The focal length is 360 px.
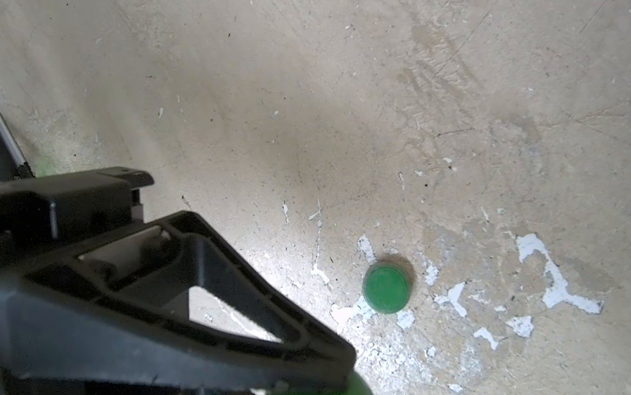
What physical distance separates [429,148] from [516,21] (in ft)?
0.297

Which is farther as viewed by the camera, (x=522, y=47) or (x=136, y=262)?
(x=522, y=47)

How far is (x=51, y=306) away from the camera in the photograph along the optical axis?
77 millimetres

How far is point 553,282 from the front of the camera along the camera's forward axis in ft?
0.756

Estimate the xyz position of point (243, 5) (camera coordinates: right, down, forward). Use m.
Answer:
(-0.056, -0.139, 0.290)

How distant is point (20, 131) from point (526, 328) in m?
0.461

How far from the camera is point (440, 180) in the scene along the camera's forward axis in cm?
25.0

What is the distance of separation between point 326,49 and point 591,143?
184mm

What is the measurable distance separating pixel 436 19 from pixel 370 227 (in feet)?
0.459

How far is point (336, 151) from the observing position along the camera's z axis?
269 millimetres

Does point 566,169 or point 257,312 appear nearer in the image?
point 257,312

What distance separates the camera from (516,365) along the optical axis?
0.769 feet

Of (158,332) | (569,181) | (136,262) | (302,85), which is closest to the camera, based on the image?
(158,332)

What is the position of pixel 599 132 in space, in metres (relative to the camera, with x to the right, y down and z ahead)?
(0.175, -0.037, 0.226)

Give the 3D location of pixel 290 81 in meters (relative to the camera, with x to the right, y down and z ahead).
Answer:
(-0.019, -0.081, 0.279)

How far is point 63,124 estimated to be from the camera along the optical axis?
33.6 centimetres

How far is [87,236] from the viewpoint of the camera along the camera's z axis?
0.356 ft

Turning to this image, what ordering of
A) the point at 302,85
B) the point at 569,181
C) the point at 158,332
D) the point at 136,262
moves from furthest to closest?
the point at 302,85 → the point at 569,181 → the point at 136,262 → the point at 158,332

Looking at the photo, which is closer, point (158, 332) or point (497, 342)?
point (158, 332)

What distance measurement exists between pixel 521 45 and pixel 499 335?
0.581 ft

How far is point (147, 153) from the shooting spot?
0.312 meters

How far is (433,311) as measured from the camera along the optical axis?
249mm

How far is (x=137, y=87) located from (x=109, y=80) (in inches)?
1.23
